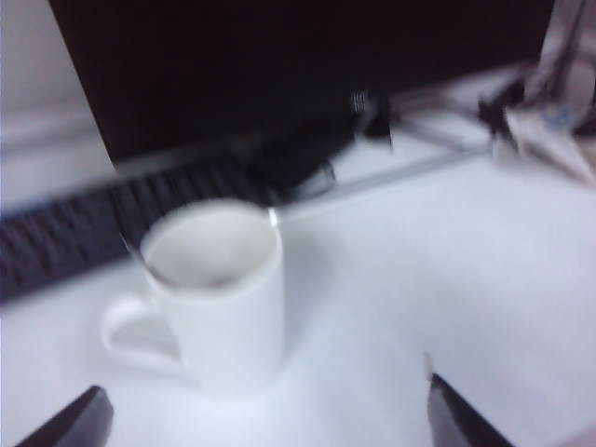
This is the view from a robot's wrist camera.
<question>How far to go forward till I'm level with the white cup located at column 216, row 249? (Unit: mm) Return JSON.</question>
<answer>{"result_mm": 195}</answer>
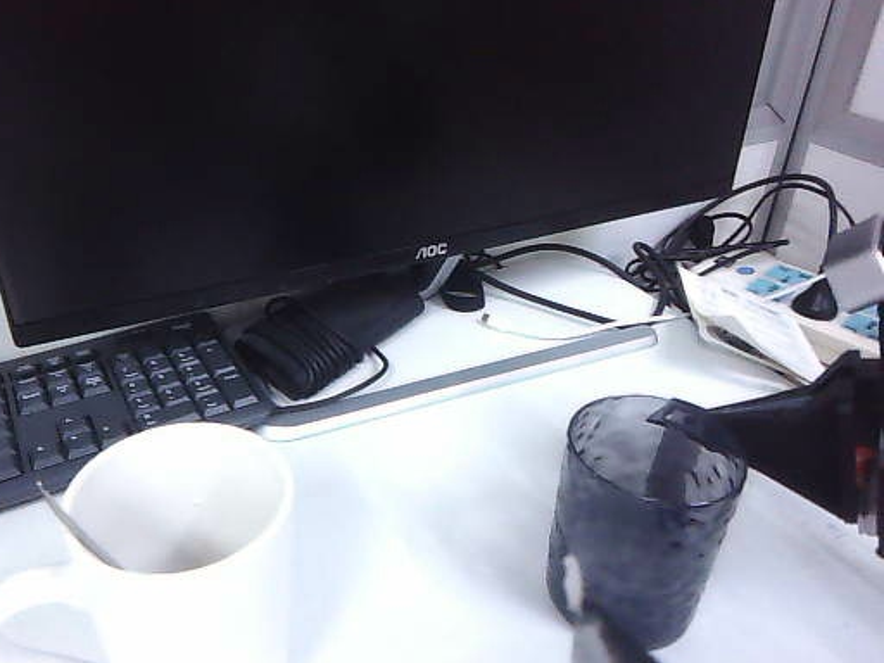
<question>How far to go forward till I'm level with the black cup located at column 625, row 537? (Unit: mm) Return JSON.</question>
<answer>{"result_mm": 186}</answer>
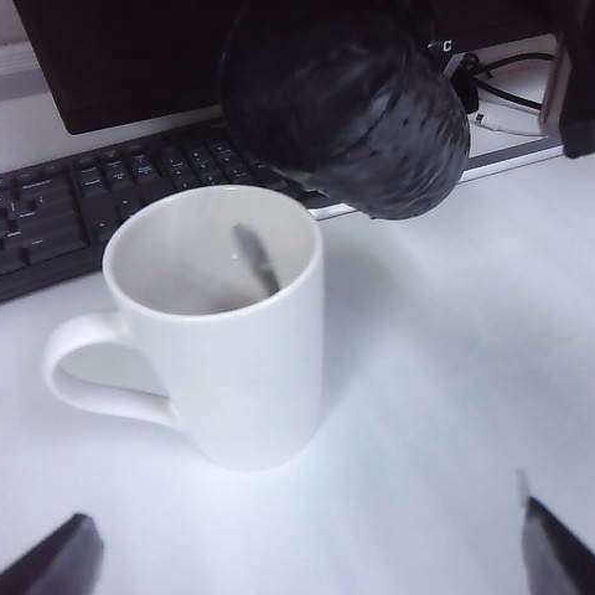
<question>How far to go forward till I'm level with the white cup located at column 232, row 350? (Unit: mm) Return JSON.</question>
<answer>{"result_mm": 110}</answer>
